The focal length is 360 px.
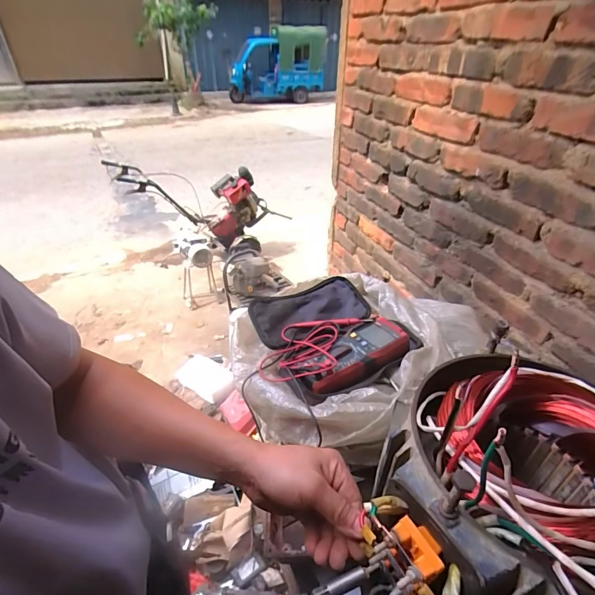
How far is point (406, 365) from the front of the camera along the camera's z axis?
56.7cm

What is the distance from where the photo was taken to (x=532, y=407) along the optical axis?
36.5cm

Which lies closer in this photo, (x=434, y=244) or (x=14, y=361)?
(x=14, y=361)

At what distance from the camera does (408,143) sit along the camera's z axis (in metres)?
1.093

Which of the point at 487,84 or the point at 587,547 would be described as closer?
the point at 587,547

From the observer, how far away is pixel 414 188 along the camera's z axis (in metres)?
1.131

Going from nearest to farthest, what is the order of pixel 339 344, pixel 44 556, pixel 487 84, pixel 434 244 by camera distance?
pixel 44 556 < pixel 339 344 < pixel 487 84 < pixel 434 244

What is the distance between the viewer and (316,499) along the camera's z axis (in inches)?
12.15

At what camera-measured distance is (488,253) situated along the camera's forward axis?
2.967 ft

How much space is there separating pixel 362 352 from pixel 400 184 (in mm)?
787

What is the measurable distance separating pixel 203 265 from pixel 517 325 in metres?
2.339

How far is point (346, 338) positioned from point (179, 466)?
344 millimetres

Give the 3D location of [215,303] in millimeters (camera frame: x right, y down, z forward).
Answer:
(-649, 55, 2891)

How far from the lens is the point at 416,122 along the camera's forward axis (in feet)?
3.443

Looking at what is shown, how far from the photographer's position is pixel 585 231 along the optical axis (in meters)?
0.687

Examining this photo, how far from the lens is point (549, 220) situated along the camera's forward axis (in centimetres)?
74.6

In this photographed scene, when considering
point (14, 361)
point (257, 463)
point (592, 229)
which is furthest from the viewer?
point (592, 229)

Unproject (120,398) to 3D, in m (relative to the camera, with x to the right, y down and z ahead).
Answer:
(-0.181, 0.105, 0.368)

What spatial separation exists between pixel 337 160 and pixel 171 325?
5.774 feet

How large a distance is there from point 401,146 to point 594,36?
1.825 feet

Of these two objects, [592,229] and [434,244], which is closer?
[592,229]

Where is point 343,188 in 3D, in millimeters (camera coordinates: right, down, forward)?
(192, -448, 1545)

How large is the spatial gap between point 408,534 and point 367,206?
1248 millimetres
